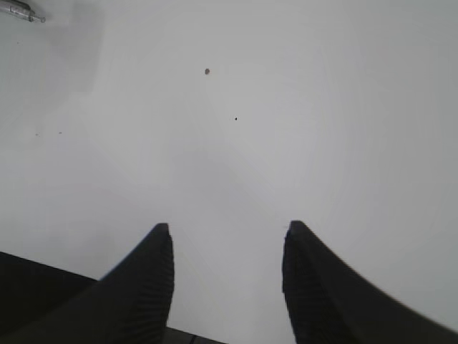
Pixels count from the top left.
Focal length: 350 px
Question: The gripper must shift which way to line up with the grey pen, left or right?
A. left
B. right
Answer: A

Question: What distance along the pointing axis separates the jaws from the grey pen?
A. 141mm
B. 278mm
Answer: B

